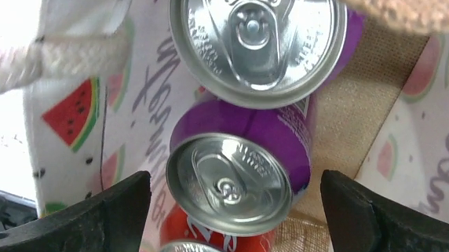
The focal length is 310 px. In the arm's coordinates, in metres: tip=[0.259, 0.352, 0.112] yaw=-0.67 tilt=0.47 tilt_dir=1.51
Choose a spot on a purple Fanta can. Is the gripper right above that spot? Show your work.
Purple Fanta can: pixel (239, 169)
Where the gripper would land: (236, 175)
Gap right in the image ≈ 0.007 m
Gap up in the image ≈ 0.018 m
Image right, in the arm's axes = (cos(yaw), sin(yaw)) = (cos(-0.67), sin(-0.67)) = (0.784, -0.621)
Image up, in the arm's axes = (-sin(yaw), cos(yaw)) = (0.621, 0.784)
Move = gap right × image right + gap up × image up = 0.007 × (0.784, -0.621) + 0.018 × (0.621, 0.784) = (0.017, 0.010) m
Goal = tip + move = (0.259, 0.352) + (0.017, 0.010) = (0.276, 0.362) m
Length of the move = √(0.017² + 0.010²) = 0.01972 m
Lined up (within 0.02 m)? 0.01972 < 0.02, so yes
